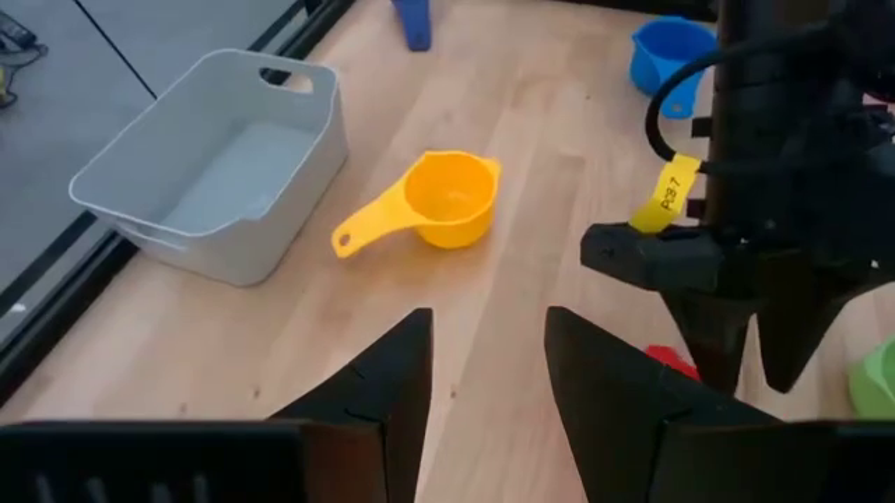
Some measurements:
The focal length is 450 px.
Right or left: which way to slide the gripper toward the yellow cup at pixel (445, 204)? Left.
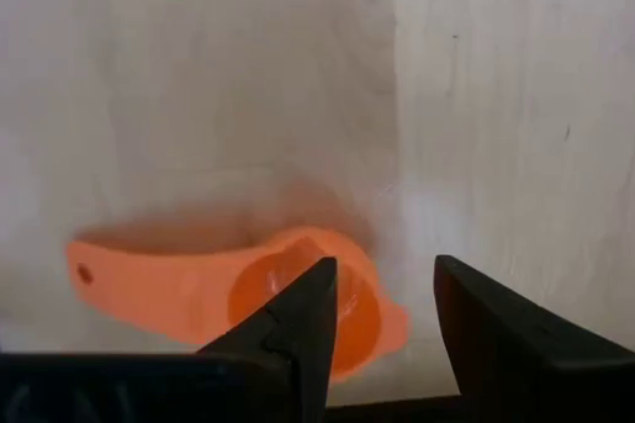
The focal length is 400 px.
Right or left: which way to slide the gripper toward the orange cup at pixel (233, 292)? Left.
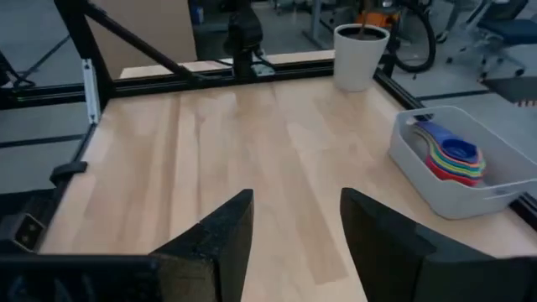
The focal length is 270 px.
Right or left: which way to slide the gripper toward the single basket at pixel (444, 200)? Right.
